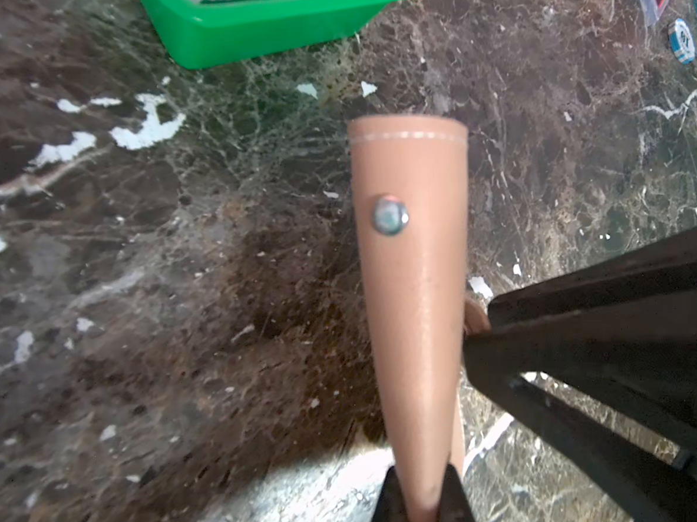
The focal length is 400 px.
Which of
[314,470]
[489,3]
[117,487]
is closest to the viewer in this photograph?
[117,487]

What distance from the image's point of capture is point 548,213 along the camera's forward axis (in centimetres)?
21.5

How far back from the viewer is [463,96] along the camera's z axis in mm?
199

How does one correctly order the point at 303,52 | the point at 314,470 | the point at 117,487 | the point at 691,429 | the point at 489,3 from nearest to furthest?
the point at 691,429 < the point at 117,487 < the point at 314,470 < the point at 303,52 < the point at 489,3

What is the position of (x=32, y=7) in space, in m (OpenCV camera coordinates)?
(-0.087, -0.067, 0.130)

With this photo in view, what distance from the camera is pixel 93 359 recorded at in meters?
0.123

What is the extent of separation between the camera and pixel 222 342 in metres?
0.136

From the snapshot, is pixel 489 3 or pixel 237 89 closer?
pixel 237 89

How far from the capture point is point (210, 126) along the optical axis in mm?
145

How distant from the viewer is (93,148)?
131 millimetres

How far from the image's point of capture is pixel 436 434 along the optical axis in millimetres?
72

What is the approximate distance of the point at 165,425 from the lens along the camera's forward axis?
127 mm

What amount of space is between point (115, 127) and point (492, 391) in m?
0.133

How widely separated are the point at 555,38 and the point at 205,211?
0.245 meters

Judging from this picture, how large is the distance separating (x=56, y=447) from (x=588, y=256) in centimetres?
25.2

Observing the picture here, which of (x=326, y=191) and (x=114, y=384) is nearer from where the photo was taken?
(x=114, y=384)

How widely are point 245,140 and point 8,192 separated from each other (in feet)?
0.207

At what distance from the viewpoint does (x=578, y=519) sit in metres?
0.189

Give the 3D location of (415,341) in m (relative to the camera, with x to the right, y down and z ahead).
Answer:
(0.012, 0.013, 0.070)

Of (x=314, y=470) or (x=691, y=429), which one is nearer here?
(x=691, y=429)

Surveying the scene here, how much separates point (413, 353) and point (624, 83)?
326 millimetres

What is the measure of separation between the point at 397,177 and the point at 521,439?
16.6cm

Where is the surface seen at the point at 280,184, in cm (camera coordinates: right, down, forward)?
(-2.3, -2.6, 15.1)
